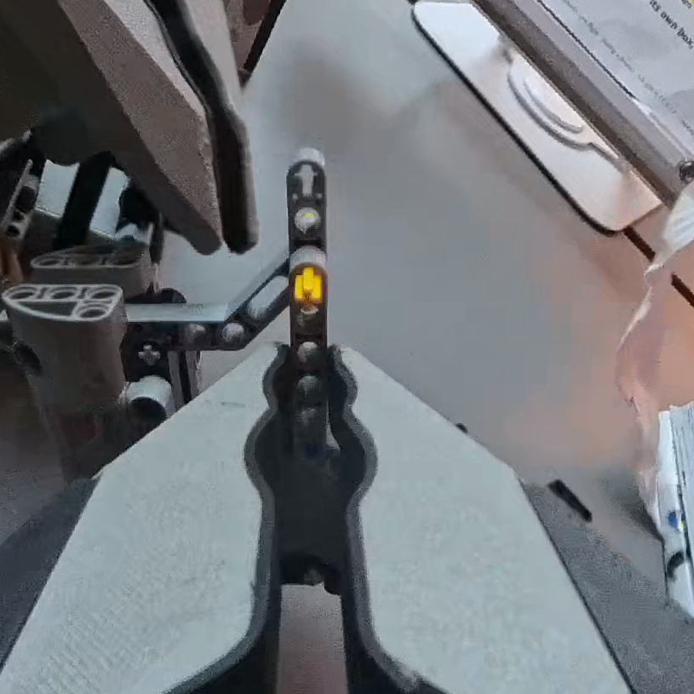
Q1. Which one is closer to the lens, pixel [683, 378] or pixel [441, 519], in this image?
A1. pixel [441, 519]

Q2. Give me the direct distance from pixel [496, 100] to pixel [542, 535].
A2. 19.2 inches

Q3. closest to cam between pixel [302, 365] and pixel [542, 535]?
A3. pixel [542, 535]

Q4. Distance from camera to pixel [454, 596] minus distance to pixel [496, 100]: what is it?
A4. -17.7 inches

